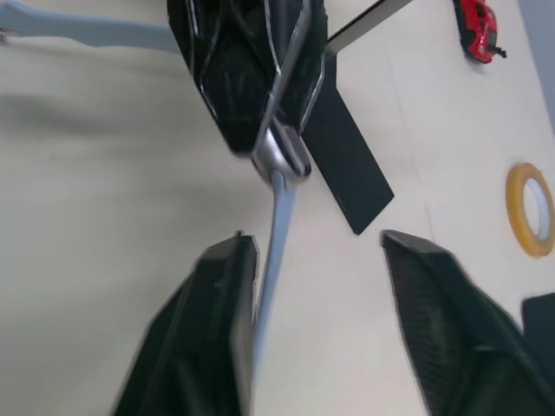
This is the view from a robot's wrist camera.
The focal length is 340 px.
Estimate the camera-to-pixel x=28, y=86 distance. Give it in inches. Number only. 5.2
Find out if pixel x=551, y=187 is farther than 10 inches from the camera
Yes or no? Yes
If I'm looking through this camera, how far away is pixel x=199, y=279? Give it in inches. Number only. 2.7
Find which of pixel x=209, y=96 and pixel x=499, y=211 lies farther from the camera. pixel x=499, y=211
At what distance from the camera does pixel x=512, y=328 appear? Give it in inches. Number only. 2.5
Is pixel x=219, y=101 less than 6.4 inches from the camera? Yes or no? Yes
